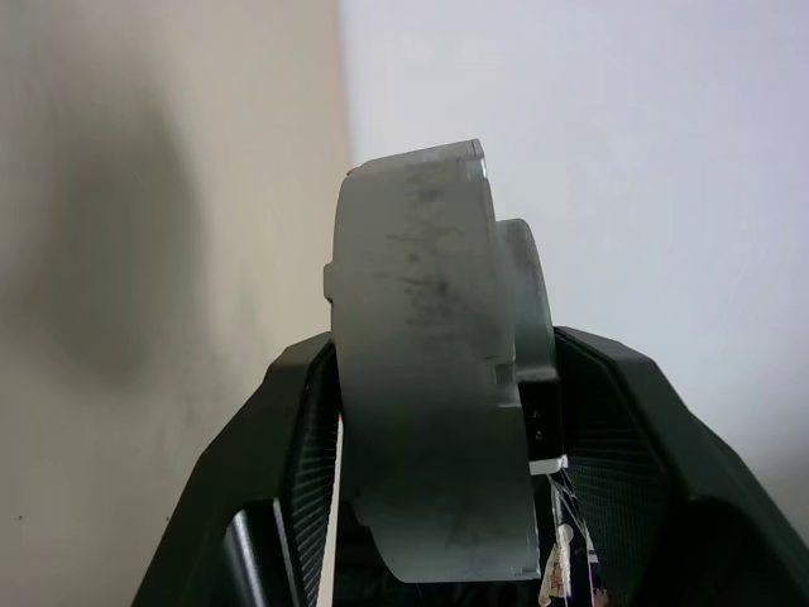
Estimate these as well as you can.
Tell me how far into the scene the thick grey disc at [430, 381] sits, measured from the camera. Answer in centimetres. about 7.8 centimetres
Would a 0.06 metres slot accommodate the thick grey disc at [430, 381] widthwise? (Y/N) Y
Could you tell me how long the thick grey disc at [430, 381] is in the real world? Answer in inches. about 3.2 inches
